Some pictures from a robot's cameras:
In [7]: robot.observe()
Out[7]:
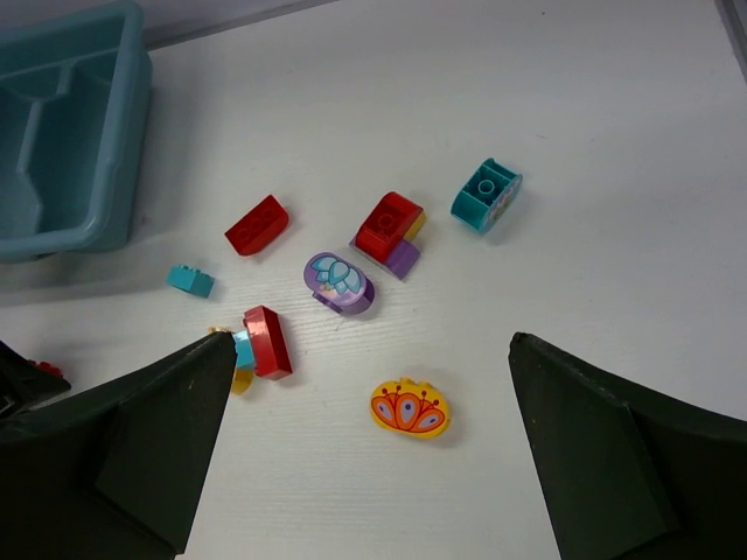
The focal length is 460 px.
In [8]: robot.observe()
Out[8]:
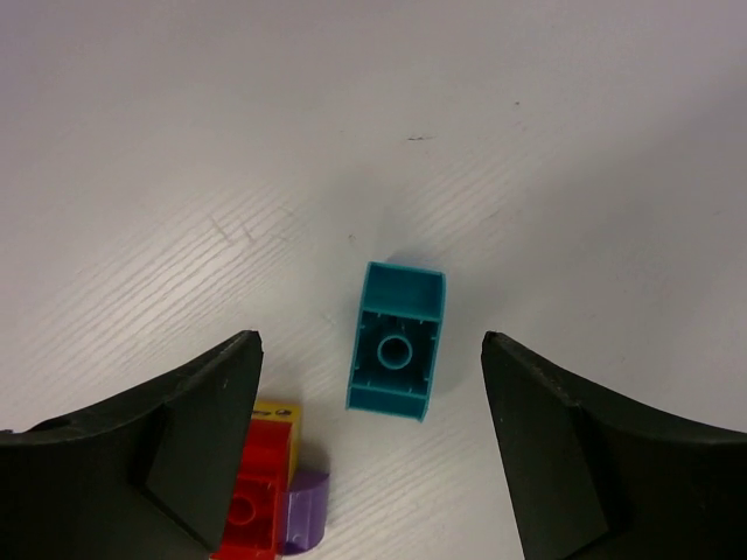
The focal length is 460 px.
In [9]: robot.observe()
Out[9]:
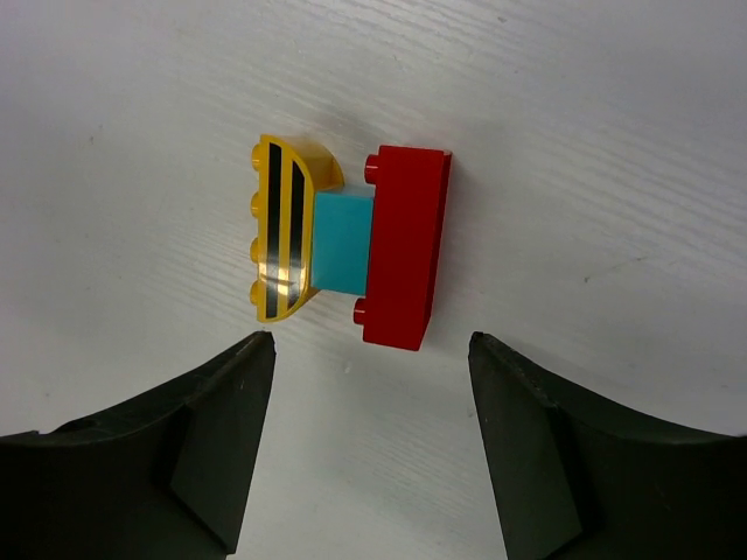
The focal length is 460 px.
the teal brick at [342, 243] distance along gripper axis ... 2 cm.
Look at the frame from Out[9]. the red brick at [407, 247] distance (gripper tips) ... 3 cm.
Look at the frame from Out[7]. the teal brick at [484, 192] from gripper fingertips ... 27 cm.
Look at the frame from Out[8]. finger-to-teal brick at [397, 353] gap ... 3 cm.
